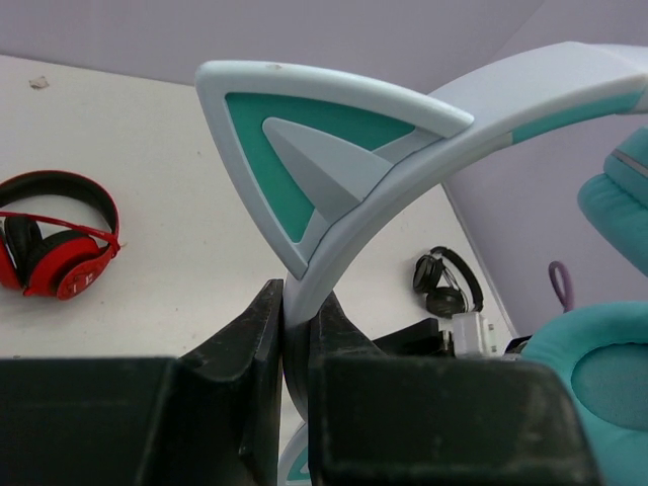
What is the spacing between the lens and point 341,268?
9.7cm

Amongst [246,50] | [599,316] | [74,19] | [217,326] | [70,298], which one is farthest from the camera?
[246,50]

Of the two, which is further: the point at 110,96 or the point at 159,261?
the point at 110,96

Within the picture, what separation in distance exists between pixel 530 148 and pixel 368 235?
3.027 feet

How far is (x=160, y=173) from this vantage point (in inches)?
25.67

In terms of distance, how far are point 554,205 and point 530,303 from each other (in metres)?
0.22

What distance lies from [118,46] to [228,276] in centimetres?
44.0

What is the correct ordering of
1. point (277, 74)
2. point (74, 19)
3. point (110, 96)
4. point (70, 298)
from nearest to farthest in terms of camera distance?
point (277, 74), point (70, 298), point (74, 19), point (110, 96)

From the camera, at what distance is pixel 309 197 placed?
0.09m

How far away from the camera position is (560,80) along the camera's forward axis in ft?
0.24

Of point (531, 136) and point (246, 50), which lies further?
point (246, 50)

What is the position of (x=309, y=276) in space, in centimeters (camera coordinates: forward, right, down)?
(9.8, -0.2, 0.7)

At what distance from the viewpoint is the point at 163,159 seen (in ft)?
2.19

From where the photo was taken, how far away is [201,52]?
72.4 cm

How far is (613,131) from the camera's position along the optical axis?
0.73m

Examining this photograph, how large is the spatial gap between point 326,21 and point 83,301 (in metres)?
0.63

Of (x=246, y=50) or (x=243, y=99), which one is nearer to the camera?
(x=243, y=99)

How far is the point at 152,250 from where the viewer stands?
584 mm

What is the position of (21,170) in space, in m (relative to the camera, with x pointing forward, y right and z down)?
(0.555, -0.416, -0.108)

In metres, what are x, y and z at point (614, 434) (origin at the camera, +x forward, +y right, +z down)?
(0.143, 0.108, 0.068)

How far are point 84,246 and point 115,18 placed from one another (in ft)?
1.31

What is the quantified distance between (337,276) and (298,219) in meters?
0.02

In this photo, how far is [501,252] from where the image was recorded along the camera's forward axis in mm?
927
